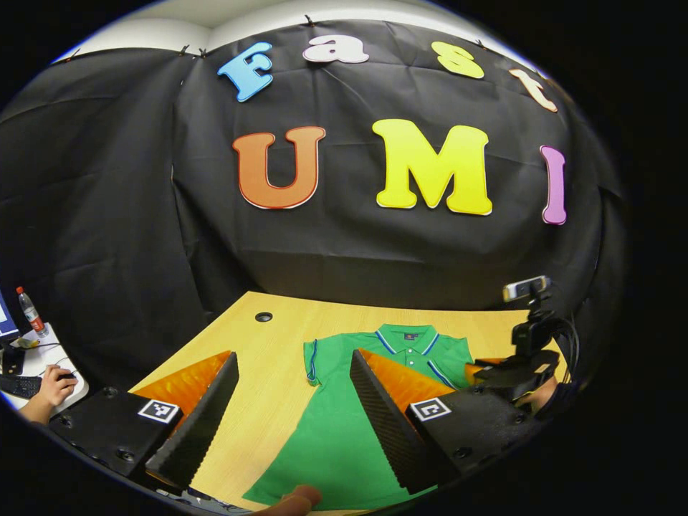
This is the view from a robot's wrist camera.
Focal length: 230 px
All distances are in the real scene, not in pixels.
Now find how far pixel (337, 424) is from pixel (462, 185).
68.6 centimeters

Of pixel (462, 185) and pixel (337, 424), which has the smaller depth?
pixel (337, 424)

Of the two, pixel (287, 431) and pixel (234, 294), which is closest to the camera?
pixel (287, 431)

